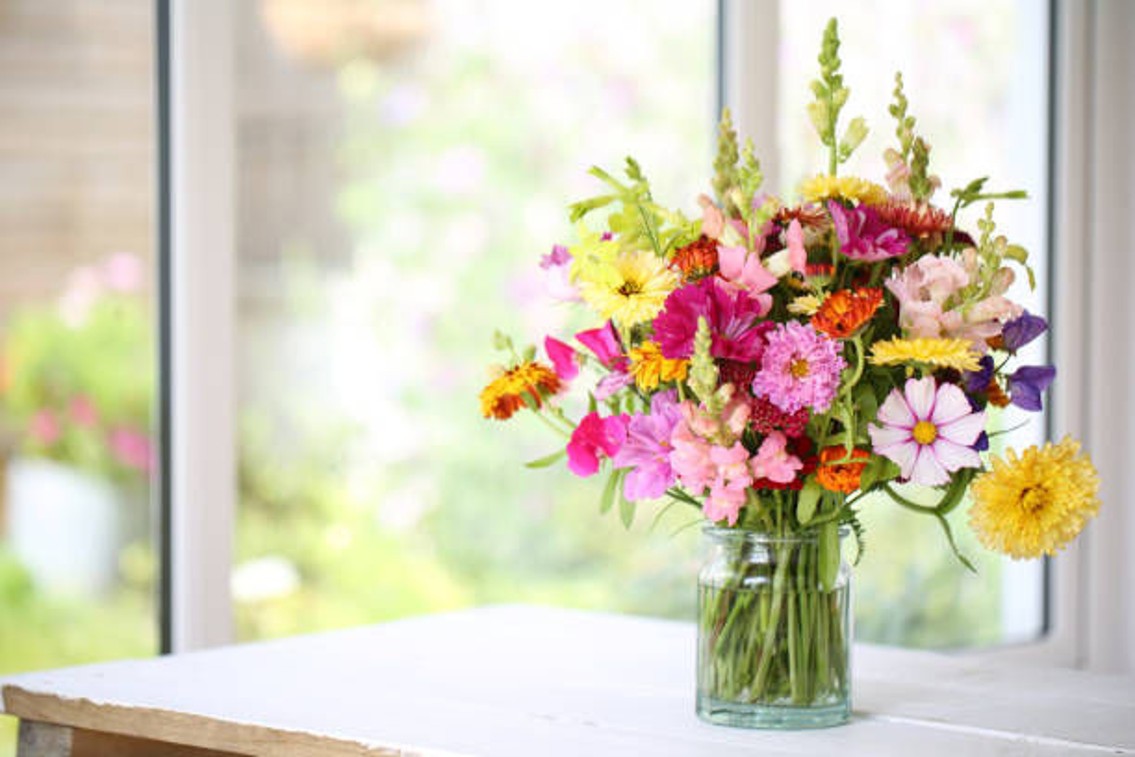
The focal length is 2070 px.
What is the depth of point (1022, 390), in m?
1.31
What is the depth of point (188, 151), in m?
1.72
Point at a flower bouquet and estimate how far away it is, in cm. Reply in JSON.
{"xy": [798, 388], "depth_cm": 125.1}
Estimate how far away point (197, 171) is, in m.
1.73
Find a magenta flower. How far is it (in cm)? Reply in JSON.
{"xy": [720, 318], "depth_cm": 126.3}
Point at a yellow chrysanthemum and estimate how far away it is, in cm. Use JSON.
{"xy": [1035, 500], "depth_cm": 127.2}
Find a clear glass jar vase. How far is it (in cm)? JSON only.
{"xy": [774, 629], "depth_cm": 131.7}
